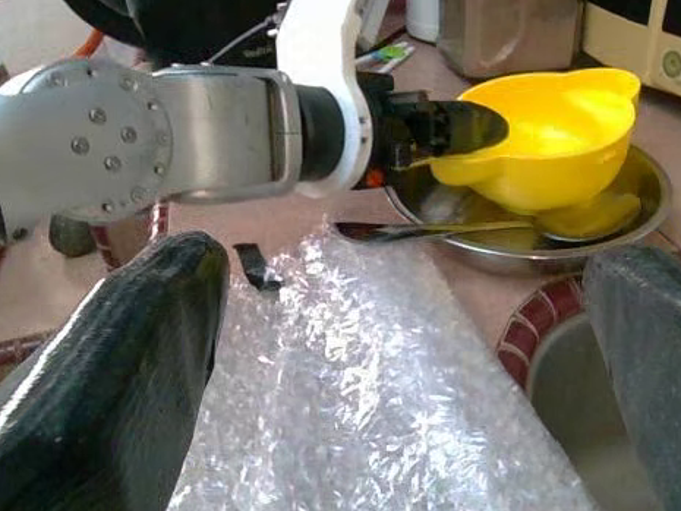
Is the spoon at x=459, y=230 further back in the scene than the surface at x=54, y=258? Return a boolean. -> False
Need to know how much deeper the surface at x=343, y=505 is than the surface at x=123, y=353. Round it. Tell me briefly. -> Close to 12 centimetres.
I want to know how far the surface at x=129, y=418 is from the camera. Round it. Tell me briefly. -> It's roughly 6 centimetres from the lens.
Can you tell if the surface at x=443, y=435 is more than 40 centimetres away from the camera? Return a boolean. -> False
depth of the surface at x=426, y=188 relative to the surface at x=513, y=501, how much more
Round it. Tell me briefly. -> by 18 centimetres
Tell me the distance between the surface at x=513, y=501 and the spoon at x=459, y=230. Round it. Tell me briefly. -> 16 centimetres
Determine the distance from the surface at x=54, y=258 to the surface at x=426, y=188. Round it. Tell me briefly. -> Roughly 40 centimetres.
